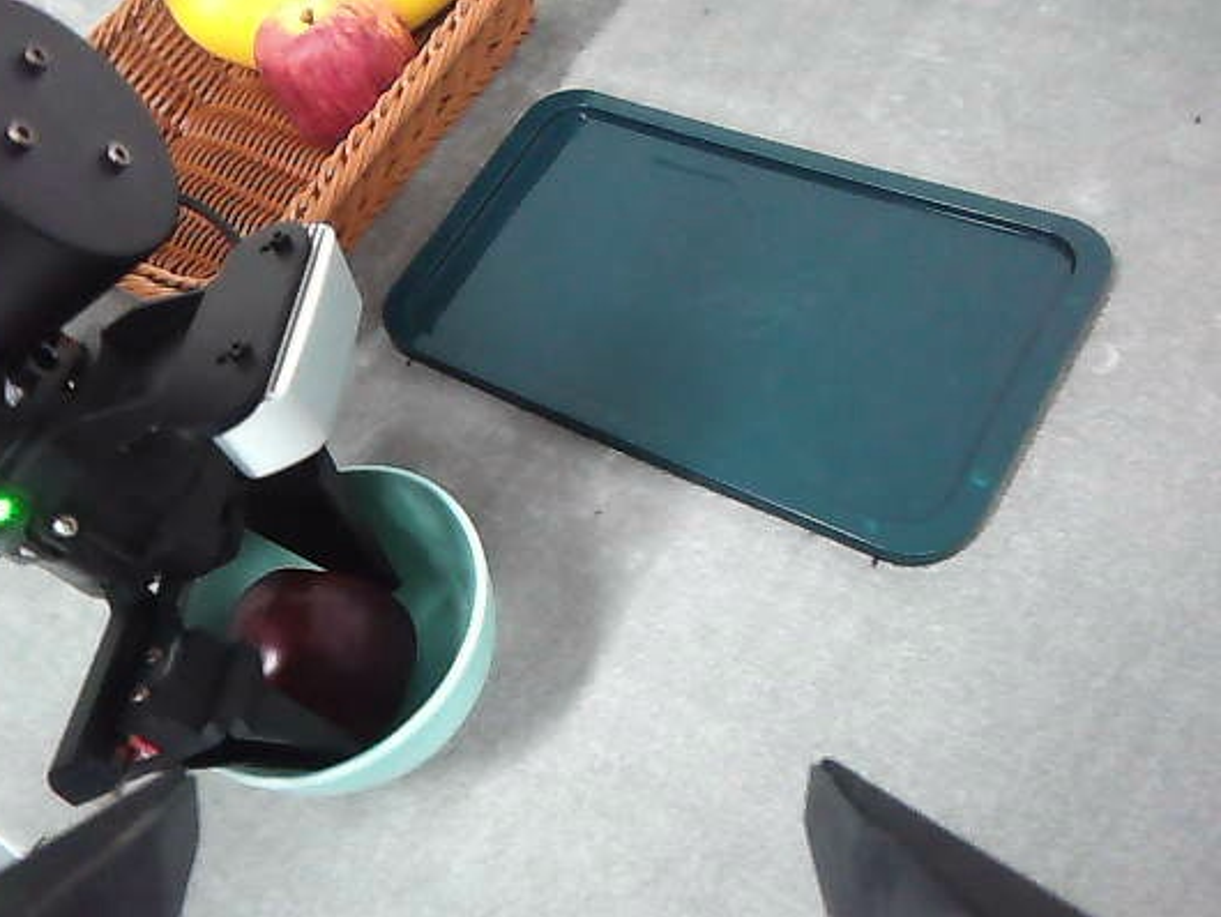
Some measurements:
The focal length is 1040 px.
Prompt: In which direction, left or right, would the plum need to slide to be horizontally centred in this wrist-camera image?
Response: right

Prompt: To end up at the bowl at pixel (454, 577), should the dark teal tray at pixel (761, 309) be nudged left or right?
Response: left

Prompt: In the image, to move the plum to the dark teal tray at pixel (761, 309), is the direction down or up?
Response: up

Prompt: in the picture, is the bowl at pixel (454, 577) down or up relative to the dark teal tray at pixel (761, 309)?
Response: down

